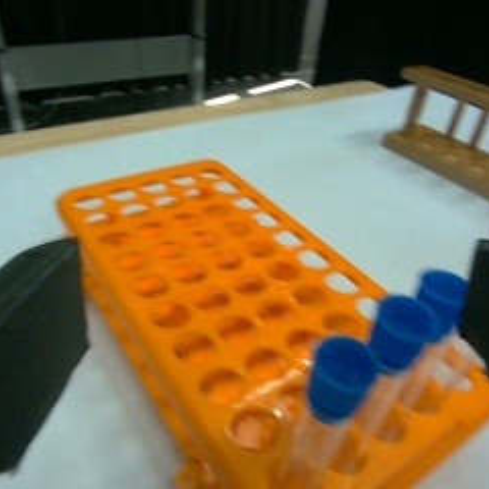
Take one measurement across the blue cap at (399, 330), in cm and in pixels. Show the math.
Real size ≈ 1.4 cm
Opposite edges: (380, 309), (418, 351)
Apparent size = √((418 - 380)² + (351 - 309)²) = 57 px
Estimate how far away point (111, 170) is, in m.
0.413
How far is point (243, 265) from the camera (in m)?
0.239
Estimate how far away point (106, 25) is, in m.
1.958
